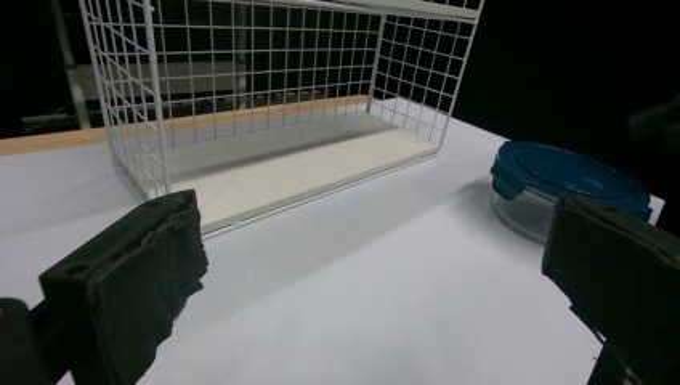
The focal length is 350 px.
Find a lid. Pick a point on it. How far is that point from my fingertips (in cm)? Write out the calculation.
Where the fingertips would meet: pixel (369, 215), depth ~ 11.4 cm
Lid: pixel (546, 169), depth ~ 36.9 cm
Forward = object depth - fingertip depth = 36.9 - 11.4 = 25.5 cm
Right of the fingertips ~ 21.0 cm
Down from the fingertips ~ -3.3 cm
Distance = sqrt(forward**2 + right**2 + down**2) = sqrt(25.5**2 + 21.0**2 + (-3.3)**2) = 33.2 cm
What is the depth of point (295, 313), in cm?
24.5
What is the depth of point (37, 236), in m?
0.273
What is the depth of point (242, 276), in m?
0.269
